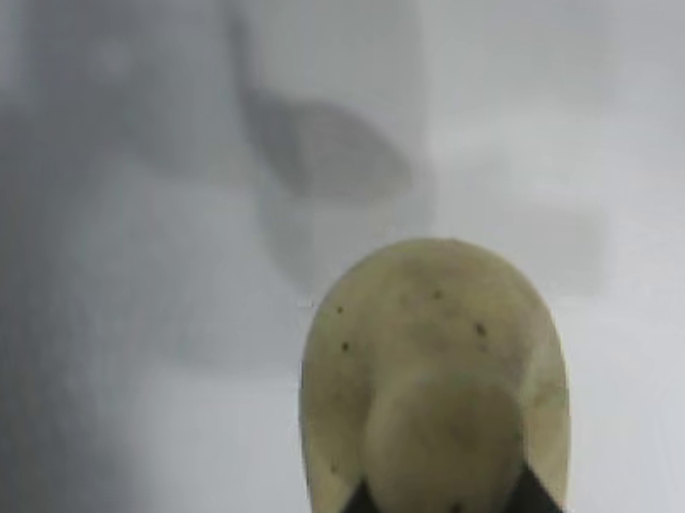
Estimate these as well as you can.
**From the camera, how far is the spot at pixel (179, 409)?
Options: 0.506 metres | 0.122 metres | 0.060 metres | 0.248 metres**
0.248 metres

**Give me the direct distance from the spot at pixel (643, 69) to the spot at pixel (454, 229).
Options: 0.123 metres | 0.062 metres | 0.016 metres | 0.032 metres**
0.062 metres

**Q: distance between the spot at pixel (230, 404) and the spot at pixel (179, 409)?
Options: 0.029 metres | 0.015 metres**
0.015 metres

